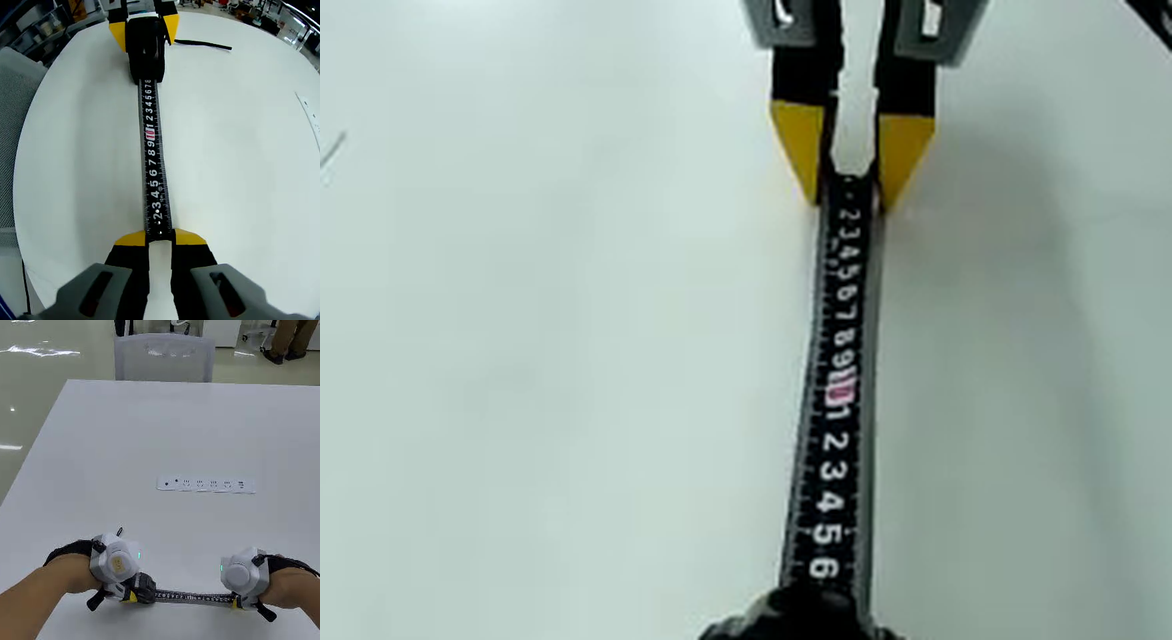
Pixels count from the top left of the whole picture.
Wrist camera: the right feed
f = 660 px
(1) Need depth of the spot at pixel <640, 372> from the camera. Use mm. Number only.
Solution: 219
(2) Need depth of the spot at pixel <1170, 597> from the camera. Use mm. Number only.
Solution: 155
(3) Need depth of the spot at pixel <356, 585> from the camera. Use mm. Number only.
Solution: 173
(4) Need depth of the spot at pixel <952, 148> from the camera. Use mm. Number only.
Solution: 305
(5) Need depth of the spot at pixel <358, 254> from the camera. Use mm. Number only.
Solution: 282
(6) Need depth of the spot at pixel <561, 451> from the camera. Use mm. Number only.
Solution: 200
